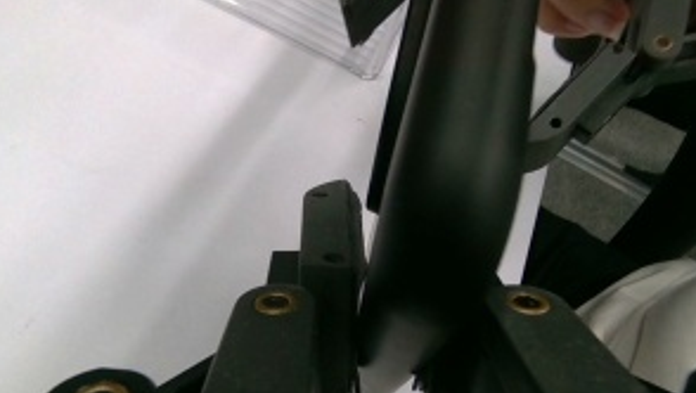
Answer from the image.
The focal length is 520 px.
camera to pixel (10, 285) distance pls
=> 211 millimetres
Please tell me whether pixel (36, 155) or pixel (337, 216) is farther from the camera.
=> pixel (36, 155)
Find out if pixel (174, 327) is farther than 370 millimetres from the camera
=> no
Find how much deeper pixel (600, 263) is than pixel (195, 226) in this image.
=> 147 millimetres
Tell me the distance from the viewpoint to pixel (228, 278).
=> 239 millimetres
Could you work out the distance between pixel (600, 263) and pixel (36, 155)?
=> 382 millimetres
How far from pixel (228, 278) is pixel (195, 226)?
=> 32 millimetres
